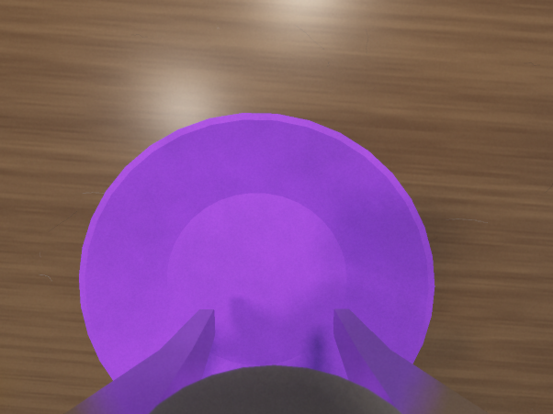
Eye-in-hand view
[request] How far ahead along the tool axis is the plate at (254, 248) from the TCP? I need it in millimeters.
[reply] 36 millimeters from the fingertips.
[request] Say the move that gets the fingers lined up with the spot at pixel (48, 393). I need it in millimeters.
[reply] You'd go 135 millimeters left and 65 millimeters down.
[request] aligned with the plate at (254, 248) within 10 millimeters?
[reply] No
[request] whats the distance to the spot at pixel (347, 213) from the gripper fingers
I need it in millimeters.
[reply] Looks like 66 millimeters.
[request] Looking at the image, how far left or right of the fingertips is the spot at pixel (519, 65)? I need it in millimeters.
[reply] Roughly 123 millimeters right.
